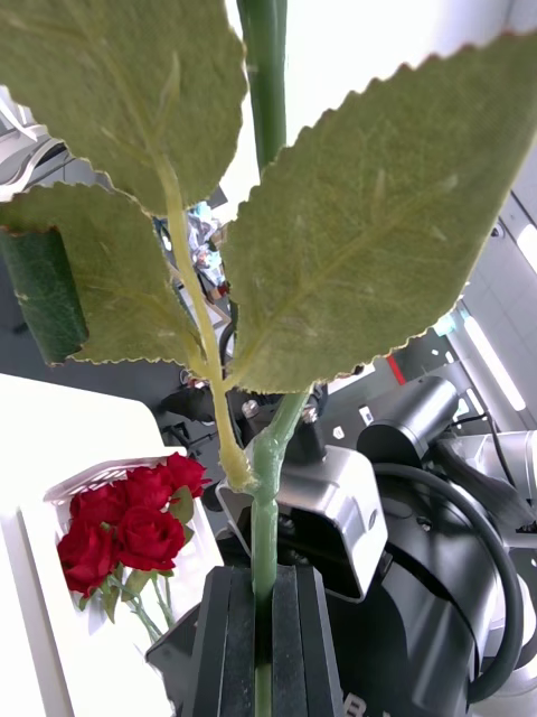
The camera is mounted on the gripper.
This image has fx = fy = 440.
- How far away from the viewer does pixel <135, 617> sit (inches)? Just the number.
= 24.1
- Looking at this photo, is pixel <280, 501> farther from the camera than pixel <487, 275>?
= No.
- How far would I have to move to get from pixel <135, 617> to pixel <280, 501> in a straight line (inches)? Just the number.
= 24.6
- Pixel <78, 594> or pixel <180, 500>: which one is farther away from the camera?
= pixel <180, 500>
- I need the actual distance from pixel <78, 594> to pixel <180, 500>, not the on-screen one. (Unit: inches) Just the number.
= 6.7
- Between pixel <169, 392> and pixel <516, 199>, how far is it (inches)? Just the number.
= 120.4
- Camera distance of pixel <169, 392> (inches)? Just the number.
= 123.0
